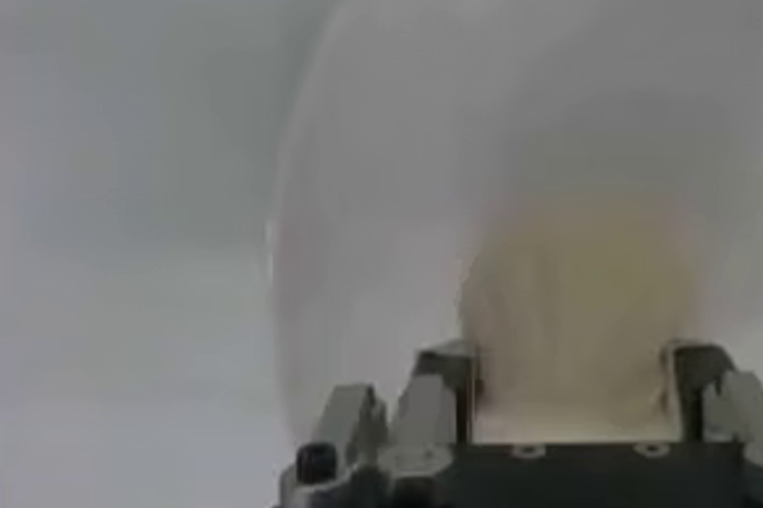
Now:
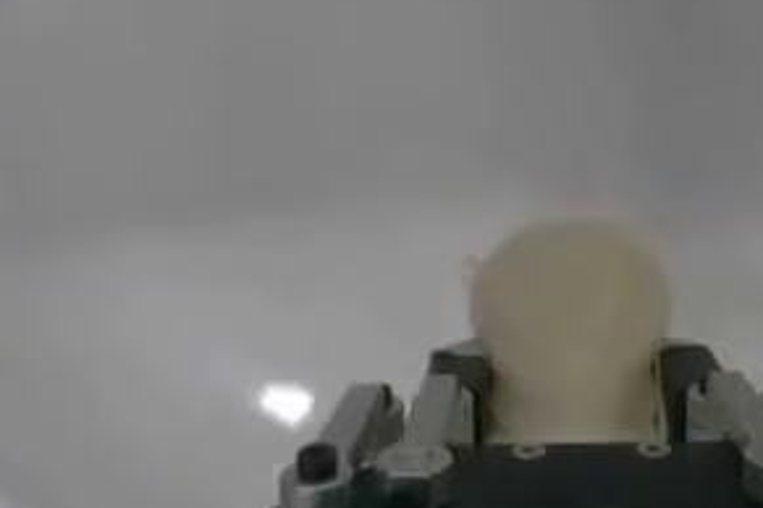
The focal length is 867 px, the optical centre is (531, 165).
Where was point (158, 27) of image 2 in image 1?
[622, 98]
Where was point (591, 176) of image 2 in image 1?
out of view
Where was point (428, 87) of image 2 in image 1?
out of view
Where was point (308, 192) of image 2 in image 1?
[755, 319]
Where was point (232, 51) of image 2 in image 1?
[702, 138]
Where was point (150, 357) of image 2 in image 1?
hidden
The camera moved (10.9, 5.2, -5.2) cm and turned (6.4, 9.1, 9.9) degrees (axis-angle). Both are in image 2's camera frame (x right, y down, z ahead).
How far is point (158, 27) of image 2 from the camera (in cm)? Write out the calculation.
Same point in image 1: (622, 98)
Lens distortion: small
With the camera's turn undone = (622, 98) rotated by (-6.4, -9.1, -9.9) degrees = (480, 192)
Disparity in x = 480 − 158 = 322 px
Pixels from centre = 480 − 531 = -51 px
Depth = (focal length × move right − pixels from centre × move ahead) / disparity = (867 × 10.9 − (-51) × (-5.2)) / 322 = (9450.3 − 265.2) / 322 = 9185.1 / 322 = 28.5 cm
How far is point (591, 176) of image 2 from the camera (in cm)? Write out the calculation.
Same point in image 1: out of view, so can't triangulate
Depth by eye ≈ 30.7 cm
